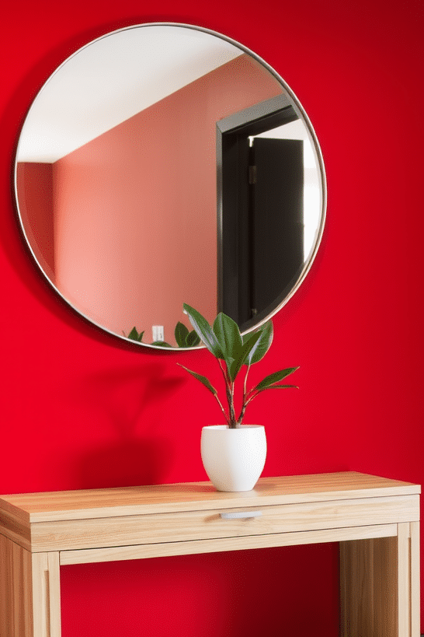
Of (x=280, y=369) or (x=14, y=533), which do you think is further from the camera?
(x=280, y=369)

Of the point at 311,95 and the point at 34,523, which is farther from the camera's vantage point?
the point at 311,95

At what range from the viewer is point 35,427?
125 inches

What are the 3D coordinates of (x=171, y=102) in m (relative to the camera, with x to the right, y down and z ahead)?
(-0.12, -0.66, 3.31)

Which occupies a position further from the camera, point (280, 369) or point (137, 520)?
point (280, 369)

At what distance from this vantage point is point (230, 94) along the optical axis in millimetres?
3381

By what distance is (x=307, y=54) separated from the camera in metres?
3.50

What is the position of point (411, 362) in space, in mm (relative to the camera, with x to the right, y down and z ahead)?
(672, 147, 3621)

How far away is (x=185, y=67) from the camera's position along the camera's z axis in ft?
10.9

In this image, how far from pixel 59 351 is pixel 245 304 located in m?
0.60

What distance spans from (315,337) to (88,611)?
1114 mm

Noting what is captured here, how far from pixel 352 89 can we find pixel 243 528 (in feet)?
4.95

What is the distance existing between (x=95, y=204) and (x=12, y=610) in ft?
3.91

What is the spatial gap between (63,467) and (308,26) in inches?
63.2

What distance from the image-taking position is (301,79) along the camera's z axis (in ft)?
11.4

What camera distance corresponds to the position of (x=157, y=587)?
3.29m

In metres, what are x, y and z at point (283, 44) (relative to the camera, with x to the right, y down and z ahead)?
(0.23, -0.88, 3.47)

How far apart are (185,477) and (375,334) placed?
0.80 metres

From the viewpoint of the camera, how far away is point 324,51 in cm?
352

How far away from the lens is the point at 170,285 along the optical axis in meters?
3.29

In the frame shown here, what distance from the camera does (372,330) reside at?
3.57 m
